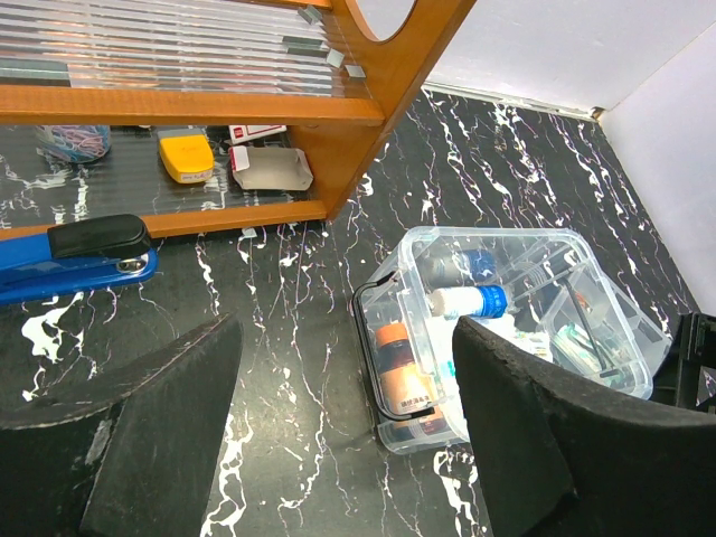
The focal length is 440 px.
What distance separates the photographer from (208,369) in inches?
4.63

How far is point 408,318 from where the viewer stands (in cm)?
31.4

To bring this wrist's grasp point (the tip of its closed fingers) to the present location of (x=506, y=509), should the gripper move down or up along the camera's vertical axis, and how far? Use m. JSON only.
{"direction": "down", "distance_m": 0.034}

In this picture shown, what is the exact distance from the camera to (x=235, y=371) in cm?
14.6

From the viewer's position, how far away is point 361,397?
0.395 m

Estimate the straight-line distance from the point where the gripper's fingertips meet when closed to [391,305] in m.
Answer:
0.230

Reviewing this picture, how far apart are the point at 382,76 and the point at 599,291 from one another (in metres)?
0.277

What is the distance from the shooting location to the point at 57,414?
6.6cm

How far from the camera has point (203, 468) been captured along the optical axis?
114mm

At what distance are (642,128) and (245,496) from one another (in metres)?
0.885

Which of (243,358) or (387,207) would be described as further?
(387,207)

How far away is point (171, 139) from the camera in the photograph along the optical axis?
0.406 meters

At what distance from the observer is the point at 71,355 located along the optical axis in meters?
0.323

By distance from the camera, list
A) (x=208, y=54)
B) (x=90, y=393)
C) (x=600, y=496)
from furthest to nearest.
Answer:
(x=208, y=54) > (x=90, y=393) > (x=600, y=496)

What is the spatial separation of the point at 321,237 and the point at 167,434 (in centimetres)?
37.1

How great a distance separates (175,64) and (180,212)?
14.9 cm

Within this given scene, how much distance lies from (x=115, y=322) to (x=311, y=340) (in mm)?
162

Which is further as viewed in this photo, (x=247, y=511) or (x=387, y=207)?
(x=387, y=207)

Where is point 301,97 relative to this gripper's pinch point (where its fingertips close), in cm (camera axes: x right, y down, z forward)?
(-3.3, -14.2, 16.1)

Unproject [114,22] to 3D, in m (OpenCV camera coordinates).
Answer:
(-0.155, -0.164, 0.286)

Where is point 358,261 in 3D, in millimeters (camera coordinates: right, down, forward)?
(9, -11, 461)

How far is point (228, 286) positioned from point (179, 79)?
0.580 feet

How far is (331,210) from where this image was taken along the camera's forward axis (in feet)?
1.436

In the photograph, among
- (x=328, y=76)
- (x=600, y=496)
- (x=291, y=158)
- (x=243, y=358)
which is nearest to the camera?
(x=600, y=496)

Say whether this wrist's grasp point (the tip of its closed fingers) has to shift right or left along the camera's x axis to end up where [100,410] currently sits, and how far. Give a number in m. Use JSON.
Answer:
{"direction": "left", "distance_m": 0.039}

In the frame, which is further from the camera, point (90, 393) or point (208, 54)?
point (208, 54)

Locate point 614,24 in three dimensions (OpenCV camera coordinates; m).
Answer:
(0.403, -0.377, 0.660)
